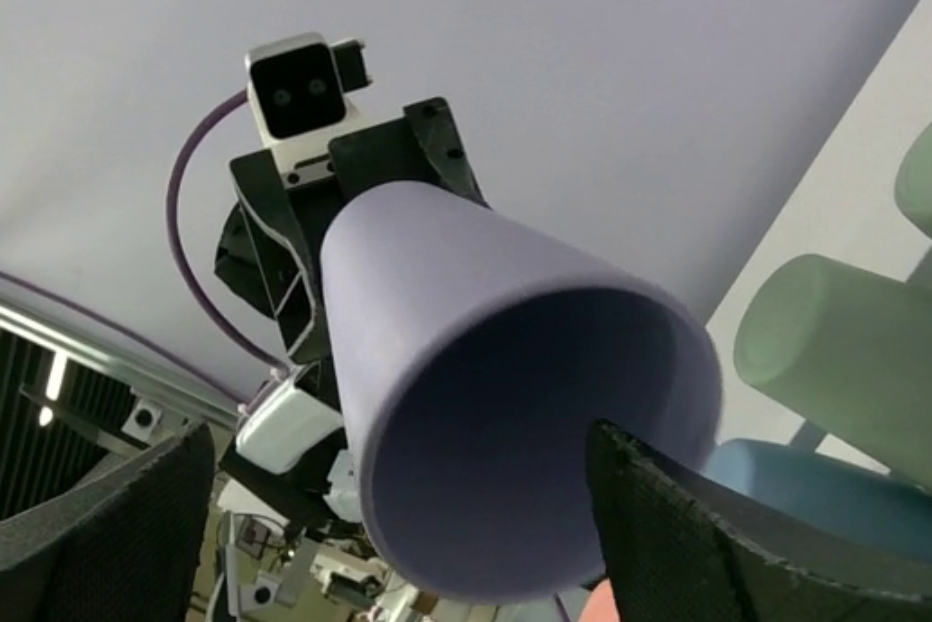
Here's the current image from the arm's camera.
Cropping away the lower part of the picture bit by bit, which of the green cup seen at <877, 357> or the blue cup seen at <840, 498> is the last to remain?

the green cup

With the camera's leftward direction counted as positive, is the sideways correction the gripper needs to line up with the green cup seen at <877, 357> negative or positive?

negative

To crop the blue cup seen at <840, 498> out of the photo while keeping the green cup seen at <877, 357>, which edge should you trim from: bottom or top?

bottom

